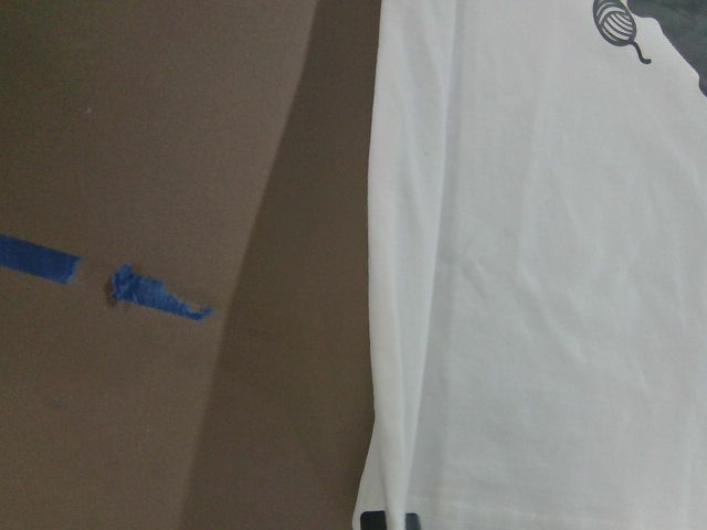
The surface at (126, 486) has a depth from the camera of 7 inches.
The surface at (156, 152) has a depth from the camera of 8 inches.
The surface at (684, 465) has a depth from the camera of 11 inches.
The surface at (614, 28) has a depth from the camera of 11 inches.
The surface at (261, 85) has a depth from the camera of 8 inches.
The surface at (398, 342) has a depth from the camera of 7 inches.
